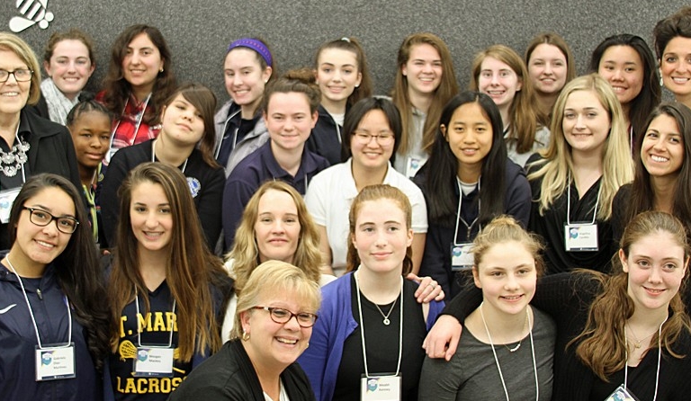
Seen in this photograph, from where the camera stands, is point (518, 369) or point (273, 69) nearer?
point (518, 369)

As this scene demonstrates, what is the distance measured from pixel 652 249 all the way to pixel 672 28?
123 centimetres

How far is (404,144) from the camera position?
3.36 meters

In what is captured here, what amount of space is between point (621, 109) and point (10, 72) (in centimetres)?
206

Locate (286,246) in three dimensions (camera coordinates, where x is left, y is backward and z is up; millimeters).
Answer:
(183, -2576, -144)

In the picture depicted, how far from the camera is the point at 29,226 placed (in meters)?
2.25

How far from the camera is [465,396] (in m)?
2.36

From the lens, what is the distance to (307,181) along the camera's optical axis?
309 centimetres

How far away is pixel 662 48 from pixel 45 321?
242 cm

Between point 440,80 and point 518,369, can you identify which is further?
point 440,80

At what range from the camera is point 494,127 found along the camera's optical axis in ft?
9.58

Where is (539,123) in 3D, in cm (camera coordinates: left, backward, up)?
(-79, -344, 32)

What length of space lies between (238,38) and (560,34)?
151 cm

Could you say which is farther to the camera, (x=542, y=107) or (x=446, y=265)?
(x=542, y=107)

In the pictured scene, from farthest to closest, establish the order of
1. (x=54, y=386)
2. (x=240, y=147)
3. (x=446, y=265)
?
(x=240, y=147), (x=446, y=265), (x=54, y=386)

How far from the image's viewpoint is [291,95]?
9.91 feet

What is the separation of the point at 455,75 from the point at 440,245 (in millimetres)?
1275

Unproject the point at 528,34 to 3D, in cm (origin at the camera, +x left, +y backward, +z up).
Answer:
(-85, -390, 77)

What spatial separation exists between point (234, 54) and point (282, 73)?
0.47m

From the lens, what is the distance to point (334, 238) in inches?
115

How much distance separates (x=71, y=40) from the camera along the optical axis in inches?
144

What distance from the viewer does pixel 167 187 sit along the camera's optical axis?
2438mm

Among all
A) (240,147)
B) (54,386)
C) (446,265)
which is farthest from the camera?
(240,147)
